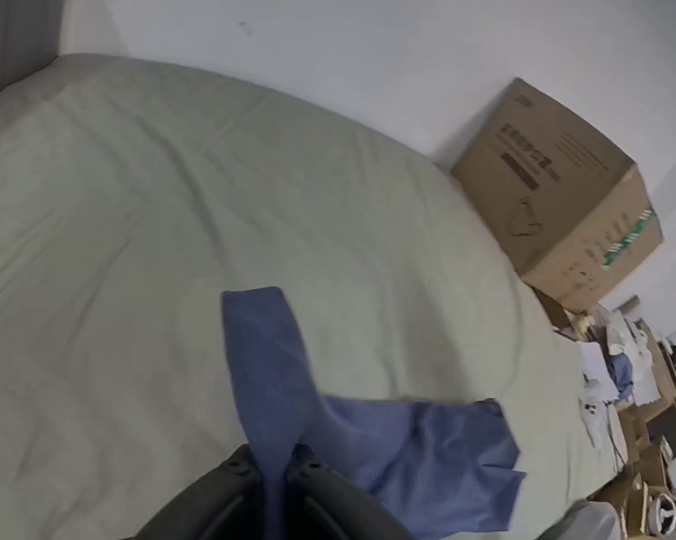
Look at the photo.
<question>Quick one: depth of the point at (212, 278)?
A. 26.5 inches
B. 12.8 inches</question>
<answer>B.</answer>
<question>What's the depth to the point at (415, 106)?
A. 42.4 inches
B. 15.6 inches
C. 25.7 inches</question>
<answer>A.</answer>
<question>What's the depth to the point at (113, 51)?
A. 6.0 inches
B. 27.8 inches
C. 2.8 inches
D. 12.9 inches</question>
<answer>B.</answer>
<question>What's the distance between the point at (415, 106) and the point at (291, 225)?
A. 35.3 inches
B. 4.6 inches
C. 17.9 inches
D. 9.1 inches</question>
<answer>A.</answer>
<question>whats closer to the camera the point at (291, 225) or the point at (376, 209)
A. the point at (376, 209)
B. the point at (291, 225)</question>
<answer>B.</answer>
